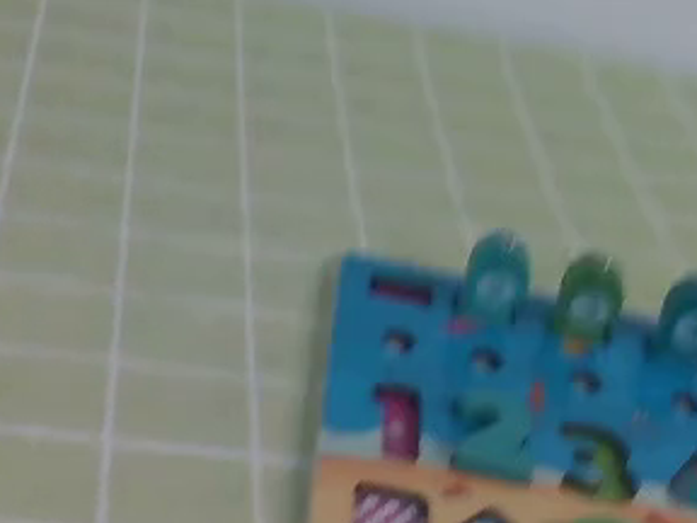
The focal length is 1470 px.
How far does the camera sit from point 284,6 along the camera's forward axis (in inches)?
31.05

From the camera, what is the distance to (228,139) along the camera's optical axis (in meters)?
0.654

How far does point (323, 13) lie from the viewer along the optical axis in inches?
31.27

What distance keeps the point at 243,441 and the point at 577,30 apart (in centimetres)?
41.6

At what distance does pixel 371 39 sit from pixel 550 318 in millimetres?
254

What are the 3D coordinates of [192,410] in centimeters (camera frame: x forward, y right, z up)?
(49.6, -5.2, -5.0)

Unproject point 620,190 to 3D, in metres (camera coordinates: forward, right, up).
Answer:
(0.703, 0.130, 0.034)

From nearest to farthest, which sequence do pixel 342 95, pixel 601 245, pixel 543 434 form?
pixel 543 434 → pixel 601 245 → pixel 342 95

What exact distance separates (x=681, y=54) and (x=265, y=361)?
40.9 centimetres

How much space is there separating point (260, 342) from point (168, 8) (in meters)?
0.275

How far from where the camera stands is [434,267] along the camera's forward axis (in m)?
0.604

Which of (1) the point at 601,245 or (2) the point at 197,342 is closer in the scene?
(2) the point at 197,342

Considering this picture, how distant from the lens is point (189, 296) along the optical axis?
54.9cm

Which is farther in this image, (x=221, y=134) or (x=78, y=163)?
(x=221, y=134)

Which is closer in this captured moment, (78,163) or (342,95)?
(78,163)

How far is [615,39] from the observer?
82.7 cm

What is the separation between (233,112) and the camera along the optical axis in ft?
2.220

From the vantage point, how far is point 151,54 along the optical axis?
70.5 cm

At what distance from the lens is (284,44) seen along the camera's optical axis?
0.748 meters

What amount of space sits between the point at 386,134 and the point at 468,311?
150 mm

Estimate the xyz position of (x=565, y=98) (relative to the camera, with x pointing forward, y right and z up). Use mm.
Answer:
(778, 115, 87)

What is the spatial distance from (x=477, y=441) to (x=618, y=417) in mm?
67

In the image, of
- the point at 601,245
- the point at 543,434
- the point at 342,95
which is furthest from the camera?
the point at 342,95
